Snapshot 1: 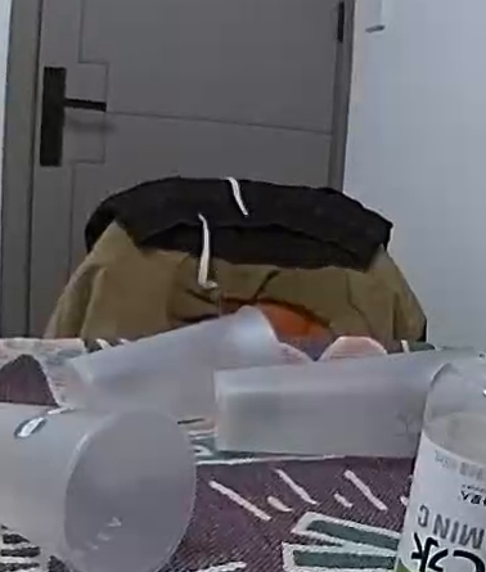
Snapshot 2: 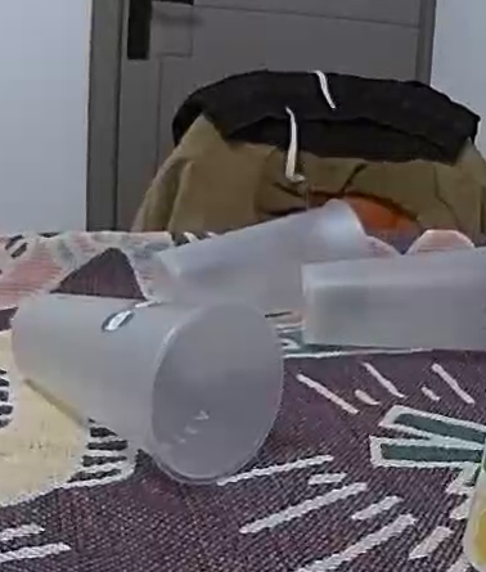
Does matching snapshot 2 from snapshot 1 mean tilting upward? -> No
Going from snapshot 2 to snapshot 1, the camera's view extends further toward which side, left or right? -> Right
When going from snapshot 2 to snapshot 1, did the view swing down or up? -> Up
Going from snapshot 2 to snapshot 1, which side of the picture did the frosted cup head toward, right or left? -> Left
